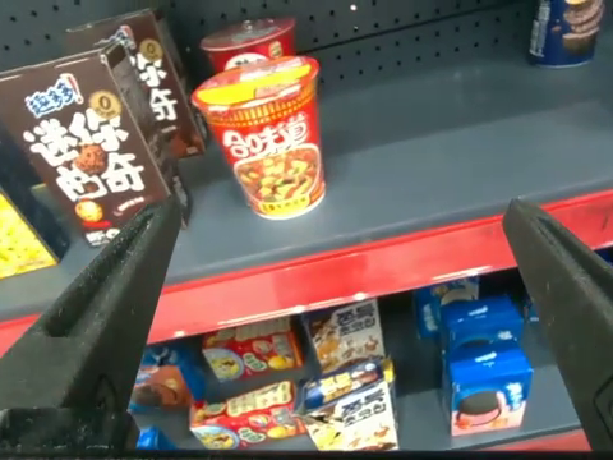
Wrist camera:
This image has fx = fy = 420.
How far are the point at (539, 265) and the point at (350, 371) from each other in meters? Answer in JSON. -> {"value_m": 0.437}
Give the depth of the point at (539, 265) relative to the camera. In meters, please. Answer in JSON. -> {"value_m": 0.106}
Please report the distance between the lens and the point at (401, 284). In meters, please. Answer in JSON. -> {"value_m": 0.318}
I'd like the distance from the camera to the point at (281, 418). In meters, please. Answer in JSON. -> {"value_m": 0.577}
